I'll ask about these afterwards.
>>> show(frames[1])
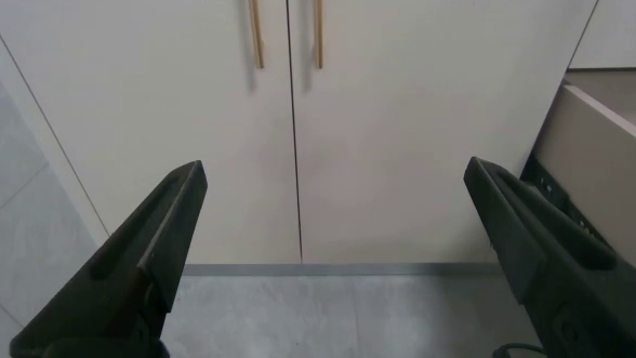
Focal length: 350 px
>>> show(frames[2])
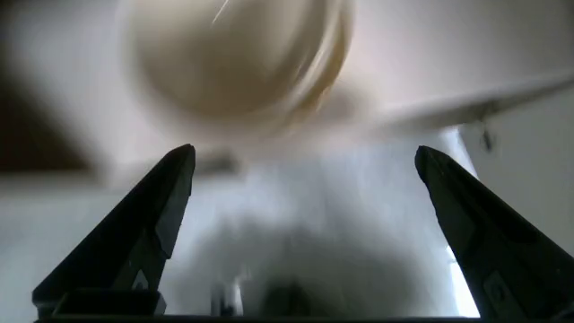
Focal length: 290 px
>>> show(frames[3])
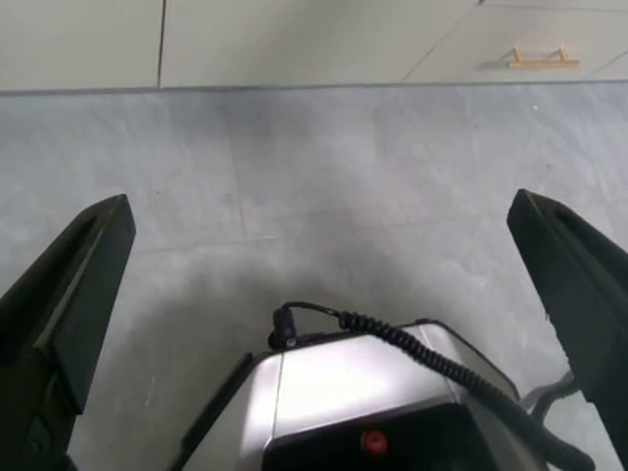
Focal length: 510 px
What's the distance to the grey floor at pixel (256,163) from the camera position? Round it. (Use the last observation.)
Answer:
It's 0.86 m away.
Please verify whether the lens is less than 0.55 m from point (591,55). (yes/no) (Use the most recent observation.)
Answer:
No
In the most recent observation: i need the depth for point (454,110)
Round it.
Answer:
1.02 m from the camera.
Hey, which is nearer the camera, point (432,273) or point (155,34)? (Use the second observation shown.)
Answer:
Point (155,34), by the look of it.
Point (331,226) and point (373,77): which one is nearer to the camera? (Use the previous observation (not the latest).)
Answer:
Closer: point (373,77)
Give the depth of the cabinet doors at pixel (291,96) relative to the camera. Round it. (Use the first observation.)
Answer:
Somewhere near 0.53 m.
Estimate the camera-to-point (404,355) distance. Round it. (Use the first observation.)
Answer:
It's about 0.72 m away.
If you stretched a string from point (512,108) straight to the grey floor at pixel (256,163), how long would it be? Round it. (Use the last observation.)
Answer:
I get 0.57 m.
